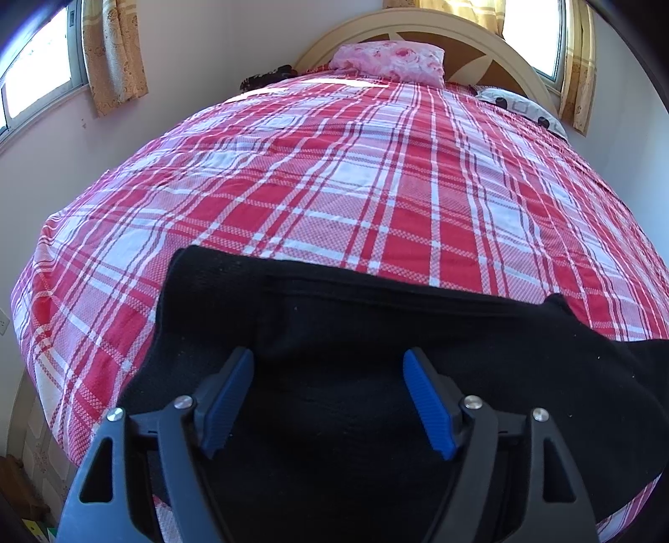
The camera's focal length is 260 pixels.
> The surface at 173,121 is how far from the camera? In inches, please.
40.6 in
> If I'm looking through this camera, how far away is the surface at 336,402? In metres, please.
0.099 m
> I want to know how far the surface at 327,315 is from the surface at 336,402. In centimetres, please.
3.7 cm
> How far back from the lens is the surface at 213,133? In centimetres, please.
33.0 cm
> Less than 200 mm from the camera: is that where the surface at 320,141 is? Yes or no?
no
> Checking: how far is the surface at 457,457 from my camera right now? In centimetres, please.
5.4 cm
